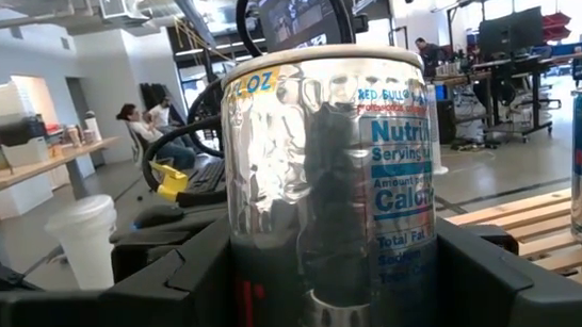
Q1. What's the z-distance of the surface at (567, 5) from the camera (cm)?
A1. 414.9

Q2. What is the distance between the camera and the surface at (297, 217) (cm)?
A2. 7.1

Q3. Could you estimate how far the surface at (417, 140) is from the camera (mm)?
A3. 77

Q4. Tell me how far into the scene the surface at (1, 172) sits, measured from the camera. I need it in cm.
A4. 184.3

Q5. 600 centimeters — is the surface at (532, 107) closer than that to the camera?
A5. yes

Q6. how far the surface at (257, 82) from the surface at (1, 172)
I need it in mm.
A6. 2335

